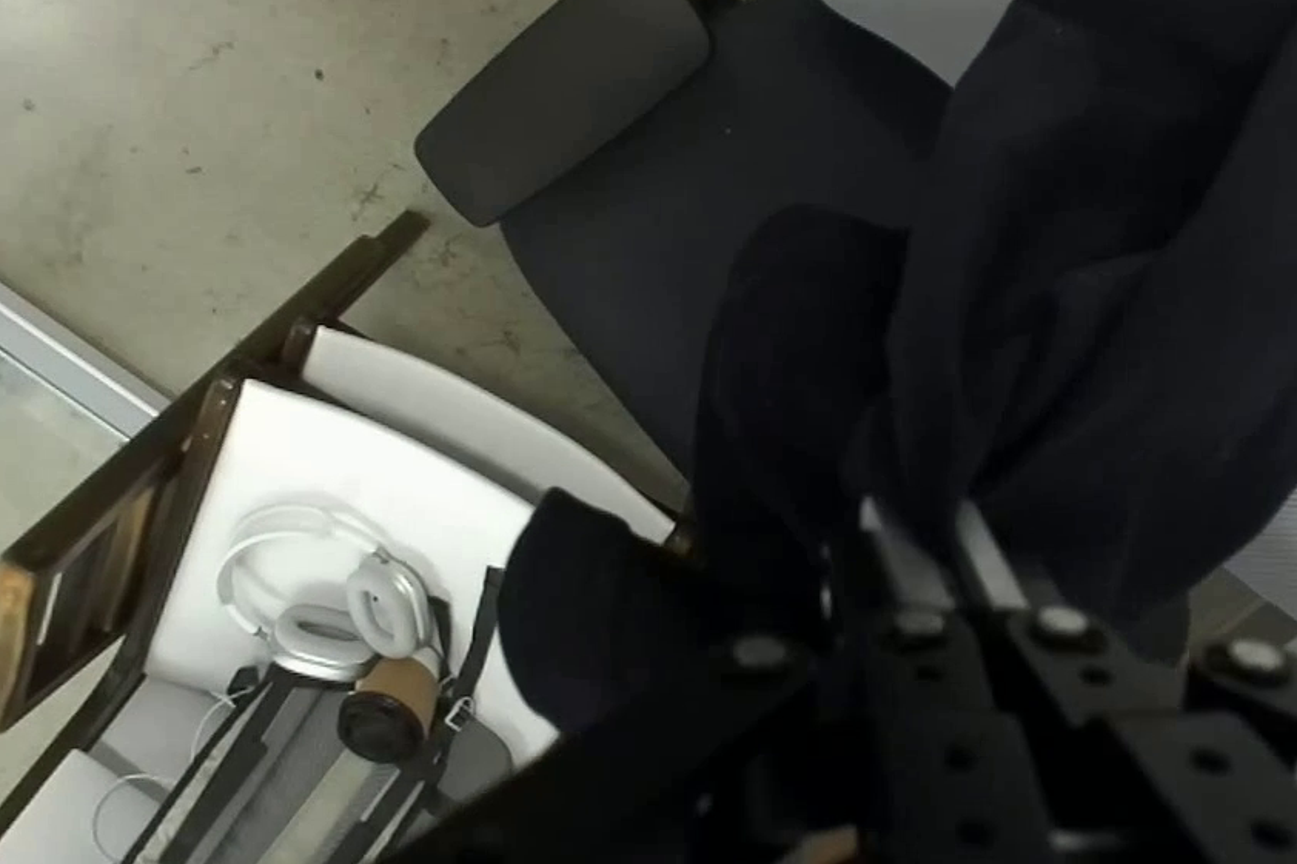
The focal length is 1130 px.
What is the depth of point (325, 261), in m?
1.525
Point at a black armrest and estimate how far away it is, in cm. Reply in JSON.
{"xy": [563, 87], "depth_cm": 79.3}
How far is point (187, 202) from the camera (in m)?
1.520
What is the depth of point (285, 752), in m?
1.113
